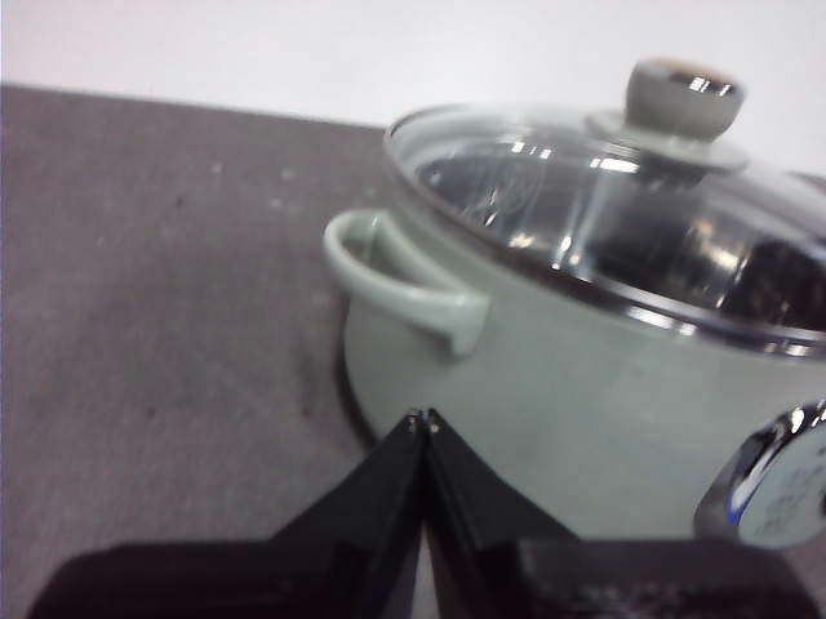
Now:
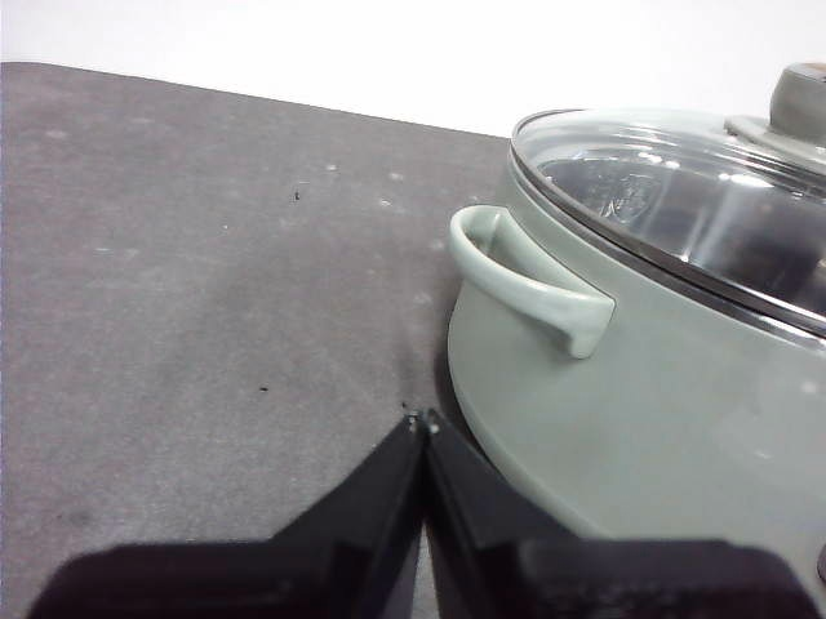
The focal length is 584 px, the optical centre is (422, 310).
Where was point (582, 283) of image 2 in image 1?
[459, 283]
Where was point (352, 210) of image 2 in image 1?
[242, 214]
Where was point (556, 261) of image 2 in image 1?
[434, 262]
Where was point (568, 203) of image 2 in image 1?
[439, 208]
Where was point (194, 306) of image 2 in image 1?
[68, 329]
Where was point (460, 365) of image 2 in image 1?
[356, 368]
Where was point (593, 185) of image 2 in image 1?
[476, 177]
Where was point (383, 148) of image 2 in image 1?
[273, 146]
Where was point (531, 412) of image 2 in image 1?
hidden
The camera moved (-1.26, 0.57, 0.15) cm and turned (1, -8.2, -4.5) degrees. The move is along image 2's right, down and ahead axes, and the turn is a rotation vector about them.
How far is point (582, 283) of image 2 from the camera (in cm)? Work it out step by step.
Same point in image 1: (459, 283)
Lens distortion: small
Without the rotation = (459, 283) rotated by (-1, 8.2, 4.5) degrees = (546, 299)
Parallax in x = 546 − 582 = -36 px
Pixels from centre = 546 − 422 = 124 px
Depth = (focal length × move right − pixels from centre × move ahead) / parallax = (584 × (-1.26) − 124 × 0.15) / (-36) = (-735.84 − 18.6) / (-36) = -754.44 / (-36) = 21.0 cm
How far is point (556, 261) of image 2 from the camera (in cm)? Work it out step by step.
Same point in image 1: (434, 262)
Lens distortion: small
Without the rotation = (434, 262) rotated by (-1, 8.2, 4.5) degrees = (522, 276)
Parallax in x = 522 − 556 = -34 px
Pixels from centre = 522 − 422 = 100 px
Depth = (focal length × move right − pixels from centre × move ahead) / parallax = (584 × (-1.26) − 100 × 0.15) / (-34) = (-735.84 − 15) / (-34) = -750.84 / (-34) = 22.1 cm
